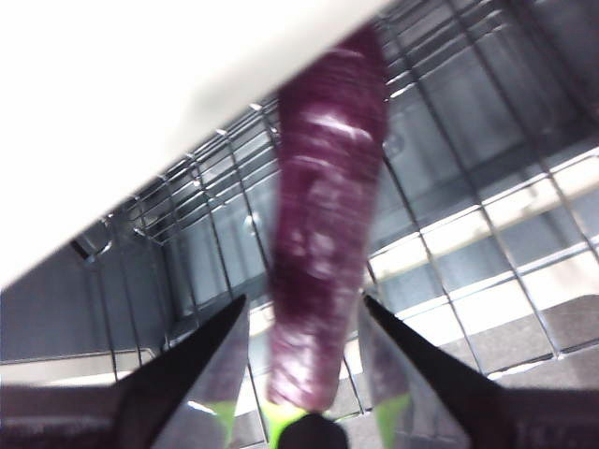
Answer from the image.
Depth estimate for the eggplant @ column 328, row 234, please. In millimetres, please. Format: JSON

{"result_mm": 134}

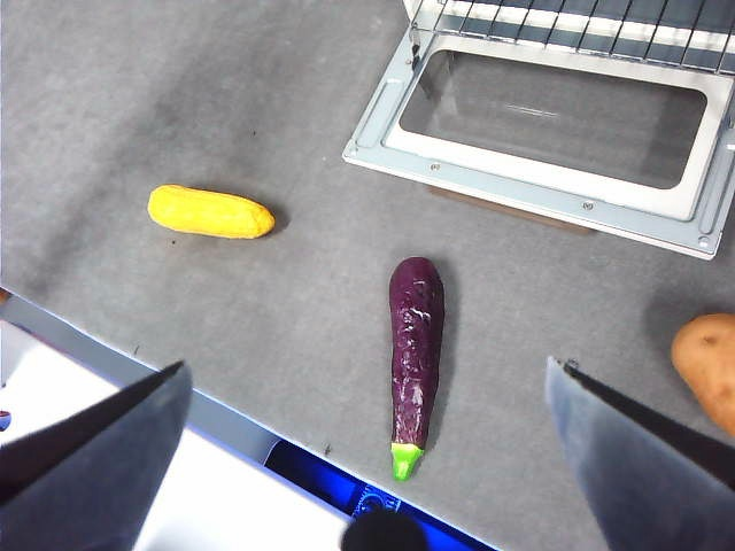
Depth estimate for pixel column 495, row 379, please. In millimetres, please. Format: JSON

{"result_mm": 401}

